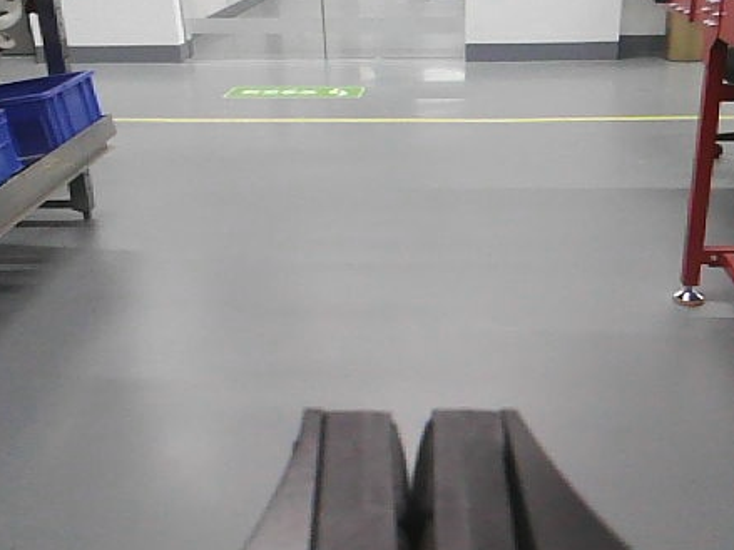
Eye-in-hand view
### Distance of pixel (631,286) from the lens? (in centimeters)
approximately 221.6 cm

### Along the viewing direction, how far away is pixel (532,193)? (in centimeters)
approximately 293.5 cm

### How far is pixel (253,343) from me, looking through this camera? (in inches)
approximately 80.1 in

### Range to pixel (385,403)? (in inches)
approximately 68.5 in

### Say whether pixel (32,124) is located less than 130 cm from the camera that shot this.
no

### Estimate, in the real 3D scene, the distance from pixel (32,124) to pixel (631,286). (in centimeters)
approximately 168.9 cm

